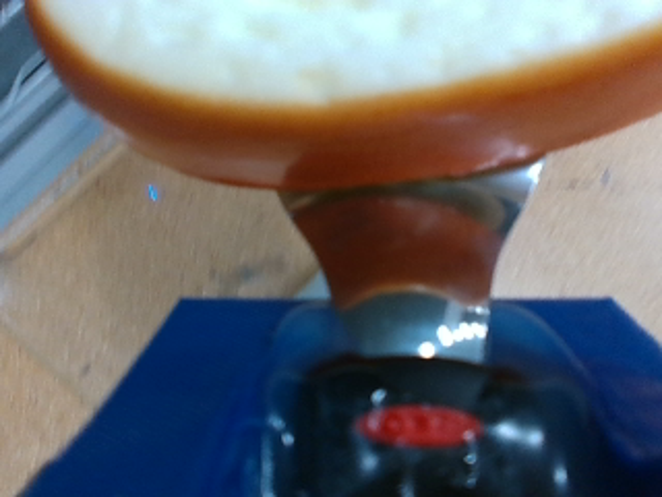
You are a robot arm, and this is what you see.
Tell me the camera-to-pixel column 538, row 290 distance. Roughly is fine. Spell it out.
Fifteen inches.

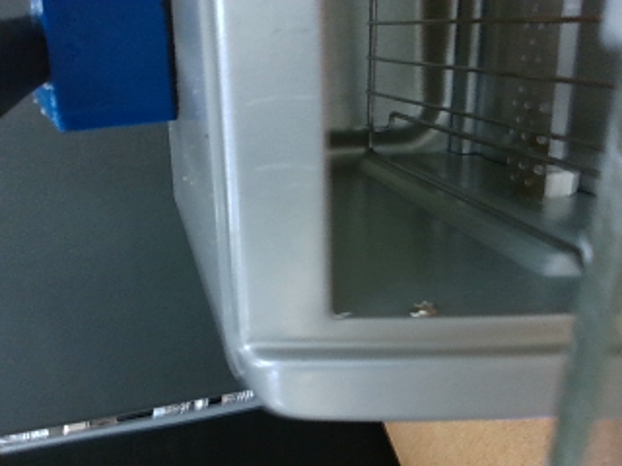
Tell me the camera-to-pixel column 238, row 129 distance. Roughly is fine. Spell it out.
Five inches.

